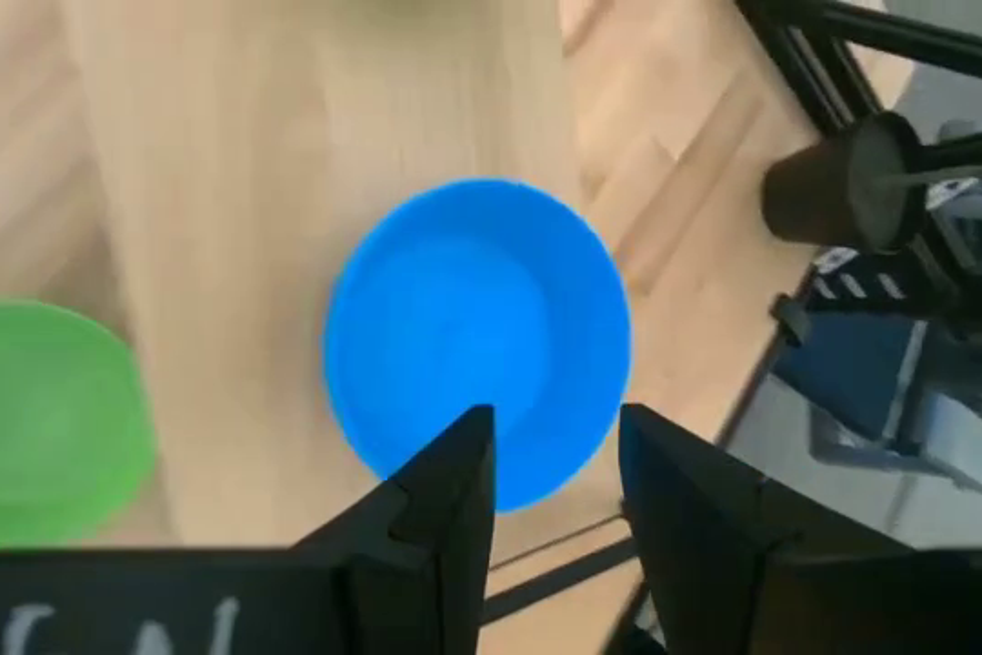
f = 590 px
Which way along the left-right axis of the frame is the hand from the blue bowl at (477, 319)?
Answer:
Right.
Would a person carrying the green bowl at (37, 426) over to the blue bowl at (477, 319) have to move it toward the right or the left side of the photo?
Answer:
Right.
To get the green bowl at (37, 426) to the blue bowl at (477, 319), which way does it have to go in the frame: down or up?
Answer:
Up.
